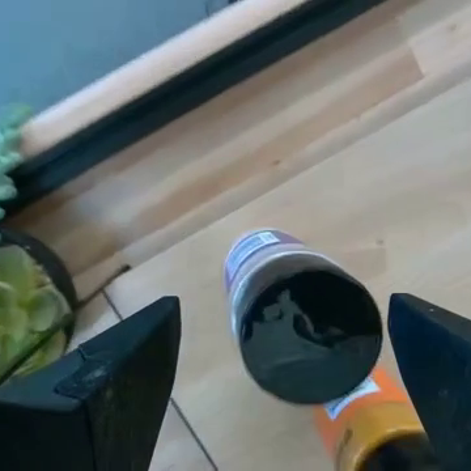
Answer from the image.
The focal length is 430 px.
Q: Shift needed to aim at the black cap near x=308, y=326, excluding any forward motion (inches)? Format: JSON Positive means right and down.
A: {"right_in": 0.4, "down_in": 0.5}
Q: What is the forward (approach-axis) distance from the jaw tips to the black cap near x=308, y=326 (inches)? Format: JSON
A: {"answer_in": 0.5}
